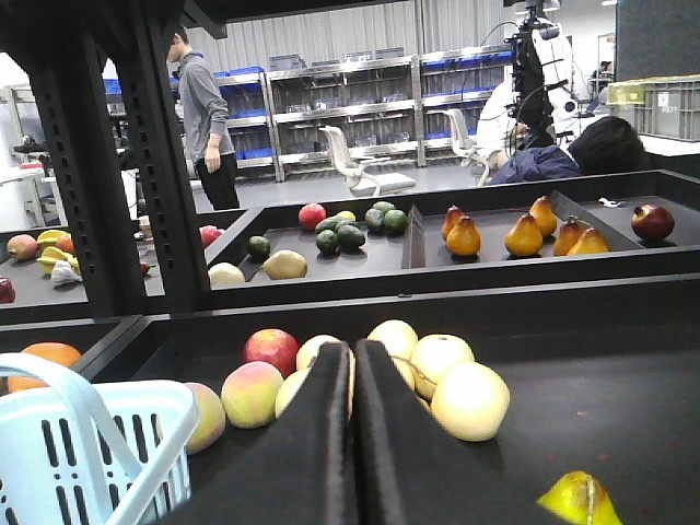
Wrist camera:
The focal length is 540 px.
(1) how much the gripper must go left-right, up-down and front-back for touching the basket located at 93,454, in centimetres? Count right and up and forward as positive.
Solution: -14.0, -14.6, +14.2
